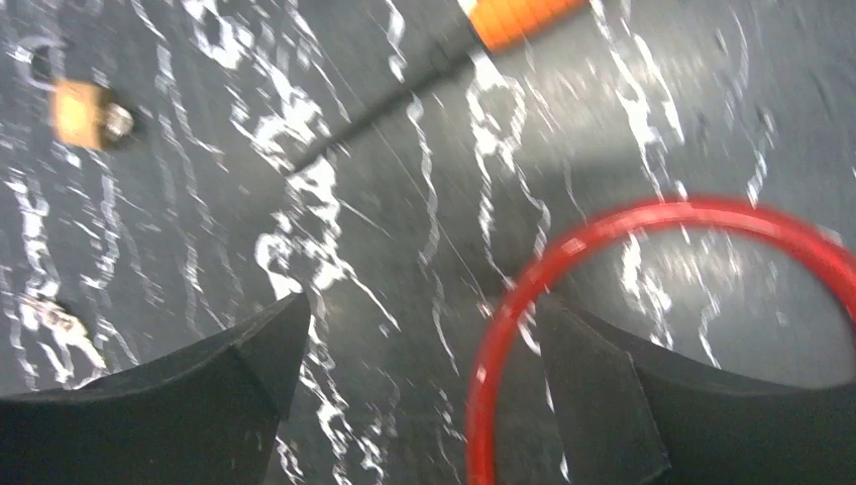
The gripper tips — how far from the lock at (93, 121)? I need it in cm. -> 25
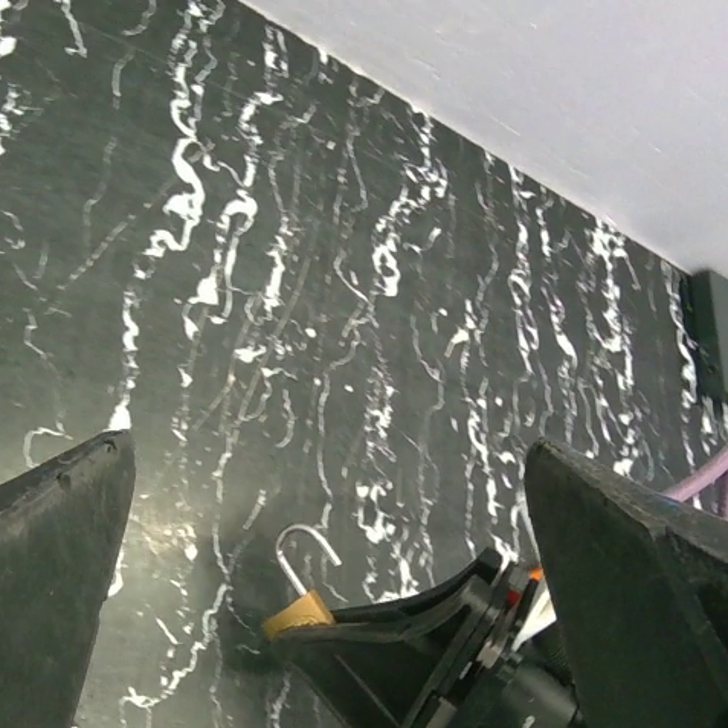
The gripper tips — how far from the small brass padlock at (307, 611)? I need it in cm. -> 22
